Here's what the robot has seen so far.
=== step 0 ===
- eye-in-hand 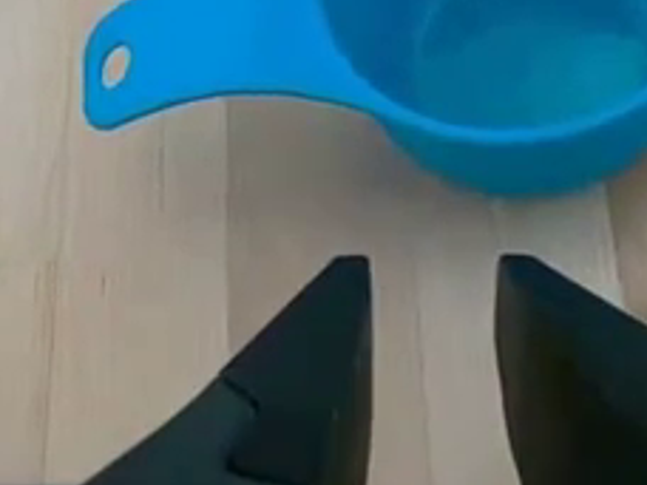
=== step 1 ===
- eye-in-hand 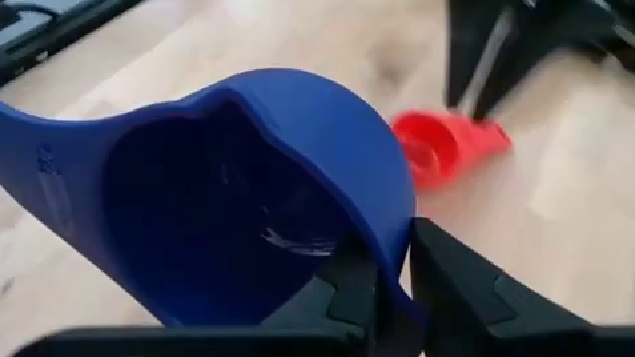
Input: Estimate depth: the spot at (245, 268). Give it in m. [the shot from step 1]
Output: approx. 0.124 m
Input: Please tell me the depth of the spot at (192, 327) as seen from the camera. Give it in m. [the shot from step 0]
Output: approx. 0.225 m
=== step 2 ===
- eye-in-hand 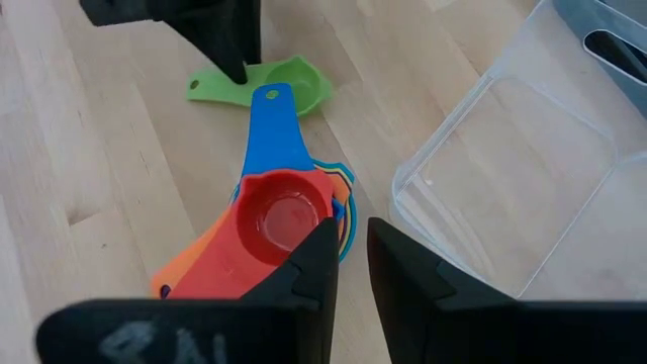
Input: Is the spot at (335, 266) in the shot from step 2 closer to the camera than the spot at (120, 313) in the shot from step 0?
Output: yes
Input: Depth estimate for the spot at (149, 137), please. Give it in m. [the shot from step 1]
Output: approx. 0.100 m
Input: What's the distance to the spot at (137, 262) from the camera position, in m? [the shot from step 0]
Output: approx. 0.233 m
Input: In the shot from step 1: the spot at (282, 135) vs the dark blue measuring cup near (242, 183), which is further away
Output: the dark blue measuring cup near (242, 183)
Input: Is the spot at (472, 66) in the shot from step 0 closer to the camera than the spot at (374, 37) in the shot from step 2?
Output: yes
